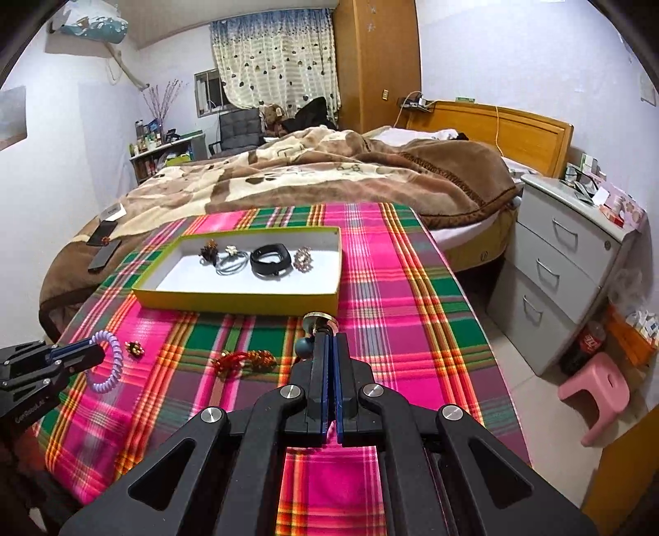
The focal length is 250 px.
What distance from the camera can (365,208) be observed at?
50.3 centimetres

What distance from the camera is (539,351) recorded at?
2.051 ft

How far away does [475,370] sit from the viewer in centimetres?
19.8

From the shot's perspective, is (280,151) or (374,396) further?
(280,151)

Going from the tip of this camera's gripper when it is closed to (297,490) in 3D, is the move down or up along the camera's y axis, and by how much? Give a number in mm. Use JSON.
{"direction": "down", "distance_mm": 112}

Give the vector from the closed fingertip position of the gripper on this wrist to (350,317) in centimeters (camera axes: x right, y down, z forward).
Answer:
(2.3, 0.7, 13.9)

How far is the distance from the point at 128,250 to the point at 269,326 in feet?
1.959

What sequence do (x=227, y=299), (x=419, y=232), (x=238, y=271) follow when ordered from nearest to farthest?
(x=227, y=299)
(x=238, y=271)
(x=419, y=232)

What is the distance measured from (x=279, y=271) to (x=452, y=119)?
1654 mm

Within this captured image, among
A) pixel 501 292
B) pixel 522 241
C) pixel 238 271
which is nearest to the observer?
pixel 238 271

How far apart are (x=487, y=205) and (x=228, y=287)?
74.4cm

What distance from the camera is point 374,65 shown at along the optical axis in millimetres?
1477

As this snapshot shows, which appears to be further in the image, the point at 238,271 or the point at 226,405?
the point at 238,271

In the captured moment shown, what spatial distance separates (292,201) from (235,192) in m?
0.260

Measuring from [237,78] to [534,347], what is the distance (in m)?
3.105

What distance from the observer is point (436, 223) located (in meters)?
0.659

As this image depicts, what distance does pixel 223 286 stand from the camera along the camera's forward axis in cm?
31.7

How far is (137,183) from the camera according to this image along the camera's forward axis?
1.914m

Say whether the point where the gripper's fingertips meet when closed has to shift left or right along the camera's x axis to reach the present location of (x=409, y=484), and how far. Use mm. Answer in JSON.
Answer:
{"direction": "right", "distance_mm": 17}

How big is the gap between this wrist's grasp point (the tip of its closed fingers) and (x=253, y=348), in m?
0.137

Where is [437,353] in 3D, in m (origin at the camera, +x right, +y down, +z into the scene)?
(0.106, 0.074, 0.221)

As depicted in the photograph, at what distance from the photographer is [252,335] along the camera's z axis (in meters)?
0.251

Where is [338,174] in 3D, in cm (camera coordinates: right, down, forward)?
(4.3, -40.7, 95.1)

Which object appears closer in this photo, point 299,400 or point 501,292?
point 299,400

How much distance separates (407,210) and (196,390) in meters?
0.472

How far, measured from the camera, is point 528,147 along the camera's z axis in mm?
787

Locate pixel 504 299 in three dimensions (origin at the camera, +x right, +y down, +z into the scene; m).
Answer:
(0.664, 0.088, 0.784)
